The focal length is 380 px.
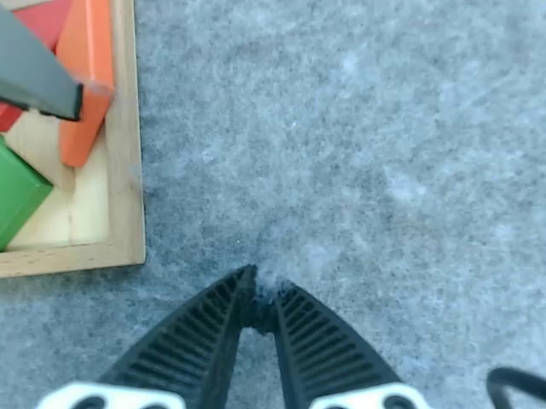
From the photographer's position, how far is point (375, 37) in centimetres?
14.0

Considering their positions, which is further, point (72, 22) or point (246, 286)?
point (72, 22)

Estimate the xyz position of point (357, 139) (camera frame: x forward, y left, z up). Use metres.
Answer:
(0.137, -0.026, 0.023)

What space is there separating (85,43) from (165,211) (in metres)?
0.07

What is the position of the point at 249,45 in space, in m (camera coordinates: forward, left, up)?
(0.148, 0.013, 0.061)

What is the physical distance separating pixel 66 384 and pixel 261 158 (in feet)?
0.37

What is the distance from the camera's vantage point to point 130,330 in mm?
143

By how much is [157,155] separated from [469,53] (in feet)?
0.39

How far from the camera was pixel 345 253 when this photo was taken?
133 mm

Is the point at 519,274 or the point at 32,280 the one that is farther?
the point at 32,280

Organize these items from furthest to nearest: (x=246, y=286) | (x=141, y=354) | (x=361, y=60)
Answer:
(x=361, y=60)
(x=246, y=286)
(x=141, y=354)

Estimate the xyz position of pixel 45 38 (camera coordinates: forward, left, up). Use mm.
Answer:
(154, 95, 66)

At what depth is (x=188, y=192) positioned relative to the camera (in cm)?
14.5

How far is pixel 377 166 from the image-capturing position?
0.14m

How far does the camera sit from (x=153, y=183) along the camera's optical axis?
0.15m

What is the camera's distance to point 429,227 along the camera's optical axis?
129 mm

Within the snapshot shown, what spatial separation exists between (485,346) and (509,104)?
0.08 m

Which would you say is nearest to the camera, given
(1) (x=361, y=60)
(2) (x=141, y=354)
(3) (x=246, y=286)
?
(2) (x=141, y=354)

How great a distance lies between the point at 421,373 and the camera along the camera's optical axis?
0.12 metres

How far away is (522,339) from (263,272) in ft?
0.28

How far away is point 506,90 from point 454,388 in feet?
0.33

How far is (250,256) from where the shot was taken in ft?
0.45
